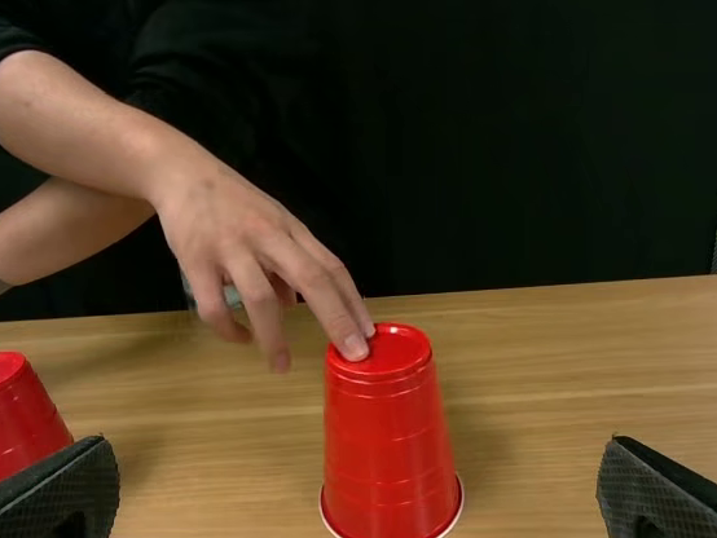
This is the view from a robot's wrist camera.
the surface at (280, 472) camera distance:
36.4 cm
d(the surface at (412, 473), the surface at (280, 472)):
12.4 cm
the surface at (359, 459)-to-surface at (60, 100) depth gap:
8.8 cm
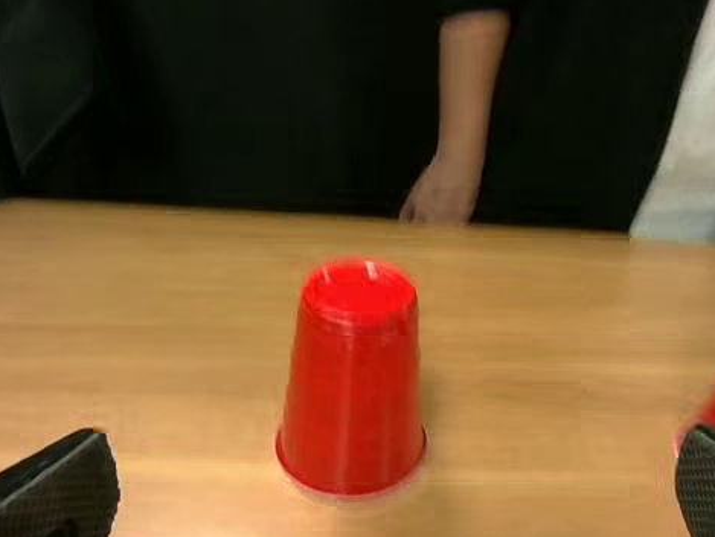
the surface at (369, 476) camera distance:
33.1 cm
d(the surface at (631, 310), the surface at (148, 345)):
40.9 cm
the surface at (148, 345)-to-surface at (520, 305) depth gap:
7.2 cm
